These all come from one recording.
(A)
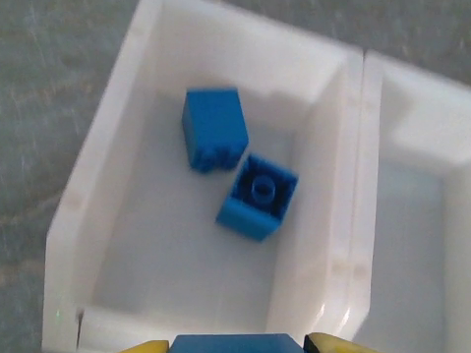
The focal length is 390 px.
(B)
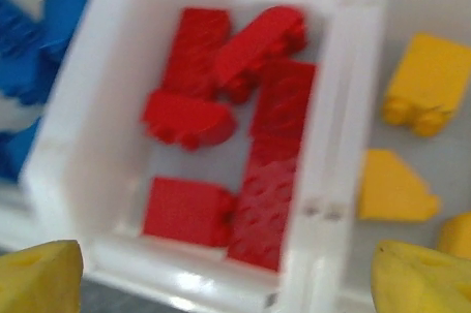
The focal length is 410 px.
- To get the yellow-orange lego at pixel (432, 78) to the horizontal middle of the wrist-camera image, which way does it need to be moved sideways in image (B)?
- left
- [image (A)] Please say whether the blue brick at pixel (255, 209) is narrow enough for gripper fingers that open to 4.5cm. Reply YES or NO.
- YES
